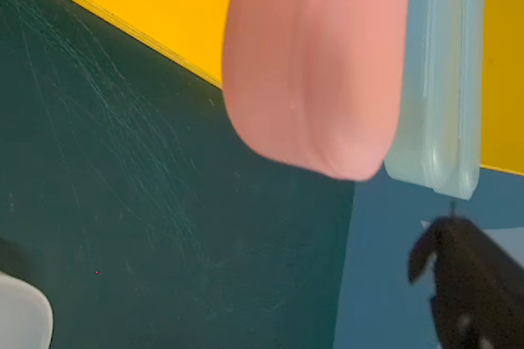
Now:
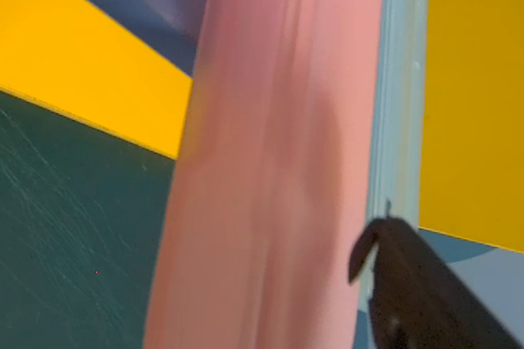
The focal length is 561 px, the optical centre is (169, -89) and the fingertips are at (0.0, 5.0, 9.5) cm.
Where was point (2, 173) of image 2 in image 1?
[85, 81]
